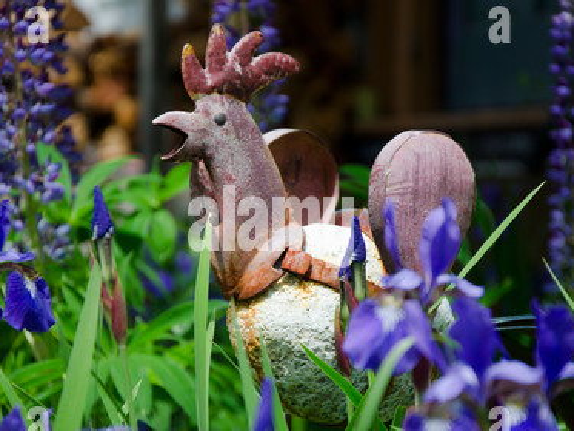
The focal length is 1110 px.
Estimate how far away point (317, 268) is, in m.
0.986
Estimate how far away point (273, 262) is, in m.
0.995
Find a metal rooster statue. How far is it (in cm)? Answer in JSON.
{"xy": [293, 234], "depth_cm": 100.6}
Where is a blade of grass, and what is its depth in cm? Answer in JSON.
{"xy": [202, 334], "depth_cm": 84.8}
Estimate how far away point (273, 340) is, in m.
0.983
